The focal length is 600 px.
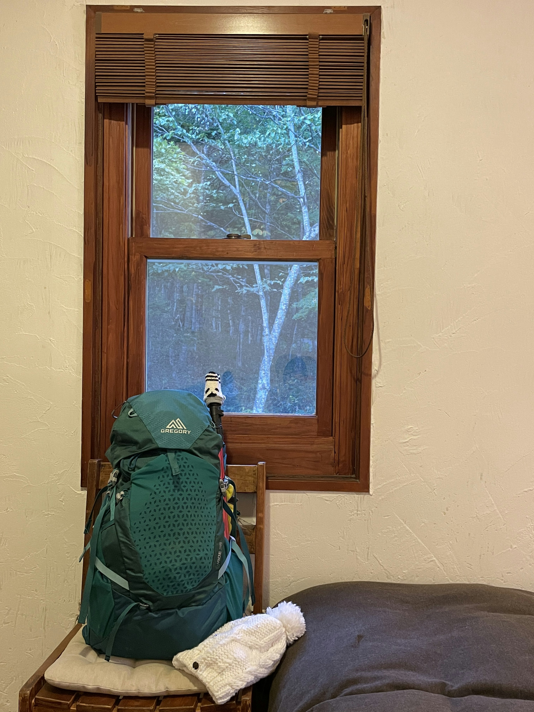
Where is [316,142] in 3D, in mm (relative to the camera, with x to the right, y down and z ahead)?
(144, -609, 1746)

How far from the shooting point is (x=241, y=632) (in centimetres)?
128

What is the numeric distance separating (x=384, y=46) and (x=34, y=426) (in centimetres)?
140

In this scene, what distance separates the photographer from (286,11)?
164cm

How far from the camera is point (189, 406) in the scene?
149cm

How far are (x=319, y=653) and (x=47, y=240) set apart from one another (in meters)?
1.27

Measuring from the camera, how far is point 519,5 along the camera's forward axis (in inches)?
63.9

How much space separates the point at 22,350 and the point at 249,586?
2.92 ft

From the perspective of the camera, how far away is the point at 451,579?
162cm

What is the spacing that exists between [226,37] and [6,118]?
0.63 metres

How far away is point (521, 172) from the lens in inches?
64.2

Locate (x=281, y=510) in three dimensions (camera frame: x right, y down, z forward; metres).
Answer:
(0.04, 0.43, 1.65)

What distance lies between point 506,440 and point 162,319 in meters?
1.03

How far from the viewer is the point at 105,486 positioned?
1501mm

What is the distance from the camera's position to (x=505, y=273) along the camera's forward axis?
163cm

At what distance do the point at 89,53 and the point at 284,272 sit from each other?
2.55 ft

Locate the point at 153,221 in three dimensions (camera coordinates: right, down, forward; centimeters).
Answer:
(-33, -39, 177)

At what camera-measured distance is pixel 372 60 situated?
1.63 metres
